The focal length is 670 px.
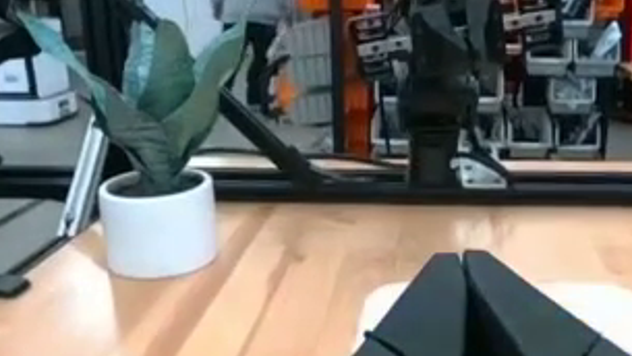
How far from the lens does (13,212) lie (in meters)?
3.246

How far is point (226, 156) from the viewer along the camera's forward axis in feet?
2.955

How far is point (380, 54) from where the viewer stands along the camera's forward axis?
58.9 centimetres

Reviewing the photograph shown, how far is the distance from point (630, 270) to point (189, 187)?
0.403 metres

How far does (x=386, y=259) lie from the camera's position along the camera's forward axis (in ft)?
2.011

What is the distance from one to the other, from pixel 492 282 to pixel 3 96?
4.118 meters

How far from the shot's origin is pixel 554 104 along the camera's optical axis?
2.288 metres

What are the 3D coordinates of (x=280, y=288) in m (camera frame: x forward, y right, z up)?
(0.566, -0.027, -0.092)

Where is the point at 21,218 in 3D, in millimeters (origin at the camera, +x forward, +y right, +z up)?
(3300, -1358, -187)

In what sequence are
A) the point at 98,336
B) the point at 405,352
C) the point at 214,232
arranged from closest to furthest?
the point at 405,352 < the point at 98,336 < the point at 214,232

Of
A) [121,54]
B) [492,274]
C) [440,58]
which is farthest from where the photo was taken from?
[121,54]

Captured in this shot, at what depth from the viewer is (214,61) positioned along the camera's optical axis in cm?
55.6

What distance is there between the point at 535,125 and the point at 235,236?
1.940 m

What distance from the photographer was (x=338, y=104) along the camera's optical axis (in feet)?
8.918

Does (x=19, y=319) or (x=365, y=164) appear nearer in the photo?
(x=19, y=319)

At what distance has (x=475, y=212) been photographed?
720 mm

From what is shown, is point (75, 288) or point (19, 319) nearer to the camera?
point (19, 319)

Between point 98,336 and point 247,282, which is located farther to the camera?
point 247,282

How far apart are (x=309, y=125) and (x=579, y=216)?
2.483 meters

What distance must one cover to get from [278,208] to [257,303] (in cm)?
22.5

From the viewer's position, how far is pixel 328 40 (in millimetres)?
2885

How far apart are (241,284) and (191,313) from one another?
57 millimetres

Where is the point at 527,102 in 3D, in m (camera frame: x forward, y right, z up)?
(2.386, 0.778, 0.278)
